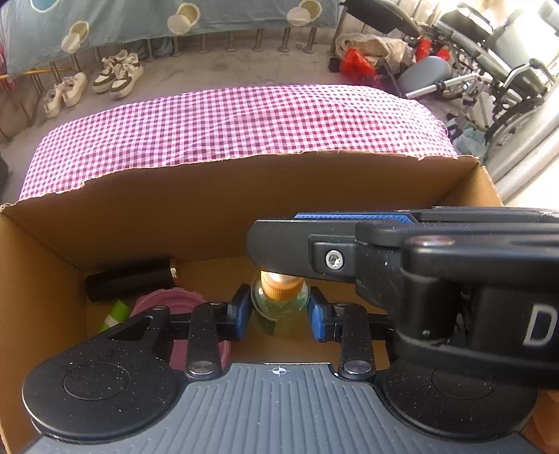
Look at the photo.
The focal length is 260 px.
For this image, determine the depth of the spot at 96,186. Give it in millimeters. 99 mm
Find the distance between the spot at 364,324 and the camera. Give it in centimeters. 8 cm
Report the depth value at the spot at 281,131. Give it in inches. 10 in
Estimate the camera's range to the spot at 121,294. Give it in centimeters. 16 cm
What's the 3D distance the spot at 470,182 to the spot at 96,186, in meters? 0.24 m
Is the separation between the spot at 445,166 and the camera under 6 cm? no
